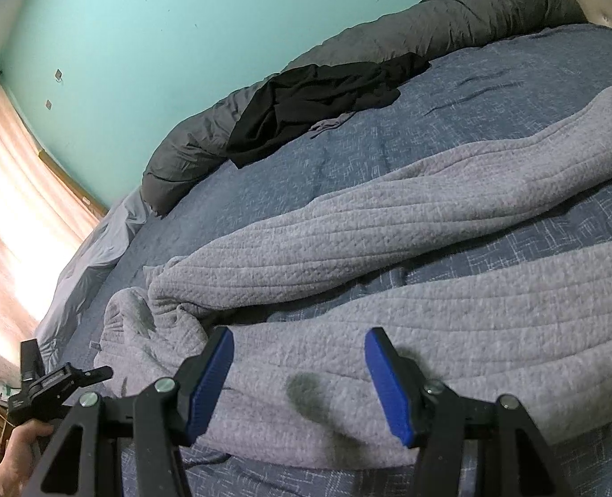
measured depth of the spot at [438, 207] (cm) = 17.9
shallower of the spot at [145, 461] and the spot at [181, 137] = spot at [145, 461]
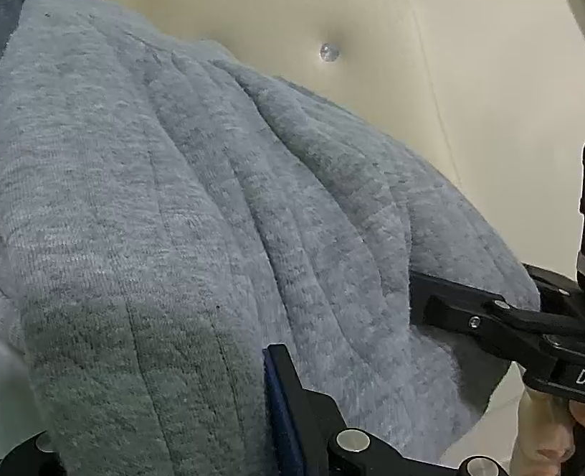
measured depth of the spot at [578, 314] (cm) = 18.6
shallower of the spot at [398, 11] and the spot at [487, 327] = spot at [487, 327]
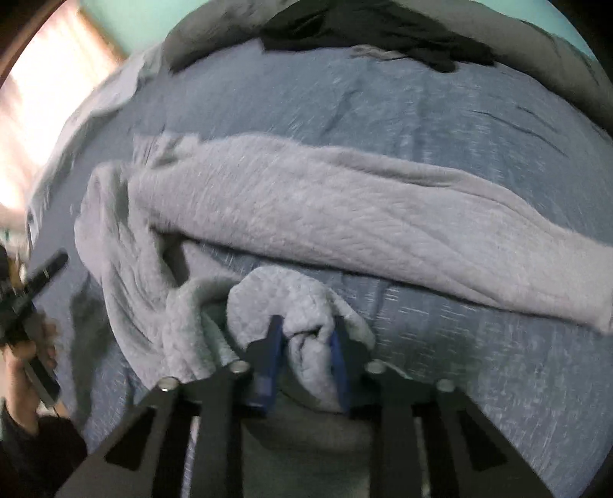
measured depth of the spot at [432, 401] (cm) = 6.3
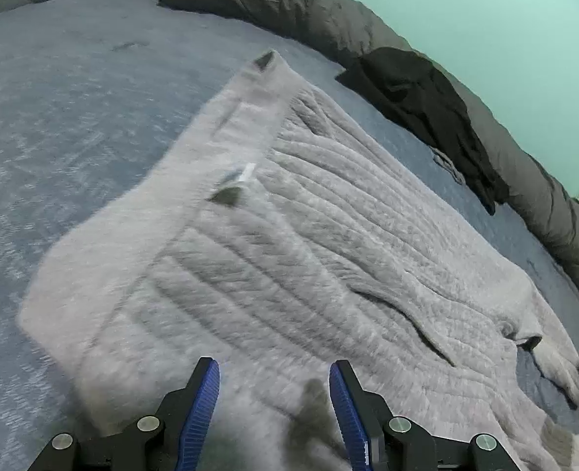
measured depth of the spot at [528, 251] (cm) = 65.6
